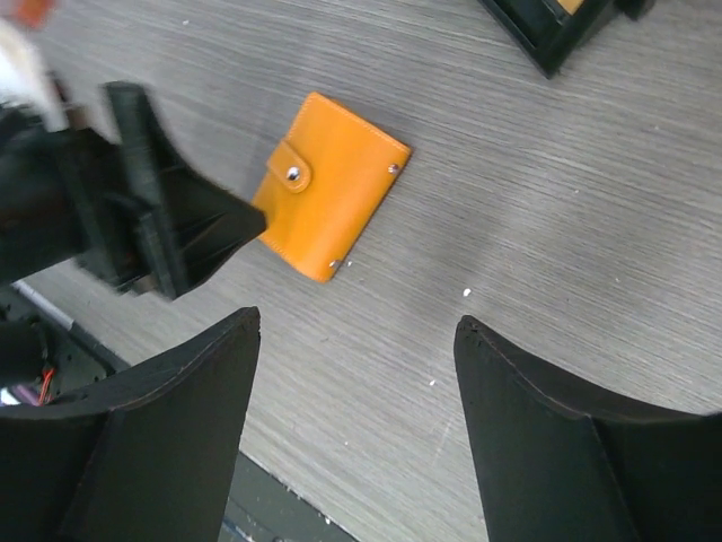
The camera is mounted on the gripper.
Looking through the camera, point (262, 497) is about 34 centimeters away.
Looking through the camera, point (359, 122) is about 27 centimeters away.
Taking depth into account, the holder at (333, 186) and point (262, 497) are 24 centimeters apart.
As the crow flies, point (417, 43) to point (649, 25) is 13 centimeters.
